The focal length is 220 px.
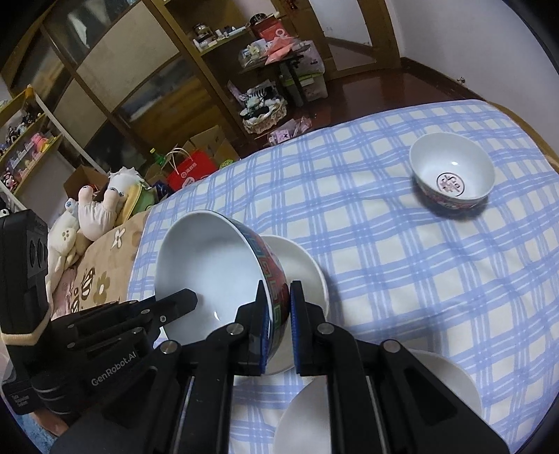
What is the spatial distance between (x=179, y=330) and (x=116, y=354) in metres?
0.083

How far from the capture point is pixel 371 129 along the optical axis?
31.4 cm

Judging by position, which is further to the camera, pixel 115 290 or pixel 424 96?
pixel 424 96

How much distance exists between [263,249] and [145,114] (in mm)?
1565

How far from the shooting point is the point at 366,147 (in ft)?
0.995

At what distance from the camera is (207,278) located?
16.6cm

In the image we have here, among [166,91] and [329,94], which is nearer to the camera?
[166,91]

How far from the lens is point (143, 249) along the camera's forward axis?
419 mm

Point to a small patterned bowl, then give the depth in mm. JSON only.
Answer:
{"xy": [452, 176], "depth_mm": 207}

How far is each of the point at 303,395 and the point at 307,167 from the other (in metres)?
0.306

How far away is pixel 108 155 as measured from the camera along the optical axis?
130.8 cm

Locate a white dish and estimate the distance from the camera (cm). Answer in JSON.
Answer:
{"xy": [304, 416], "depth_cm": 14.1}

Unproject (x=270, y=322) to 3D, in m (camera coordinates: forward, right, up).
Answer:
(0.091, -0.004, -0.041)

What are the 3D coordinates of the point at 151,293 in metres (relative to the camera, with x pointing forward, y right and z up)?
(0.335, -0.235, -0.113)

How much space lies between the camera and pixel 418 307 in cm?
16.6

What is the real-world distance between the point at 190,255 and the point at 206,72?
1.224m

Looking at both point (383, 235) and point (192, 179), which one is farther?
point (192, 179)

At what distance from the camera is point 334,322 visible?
19.9cm

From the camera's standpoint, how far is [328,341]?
7.0 centimetres
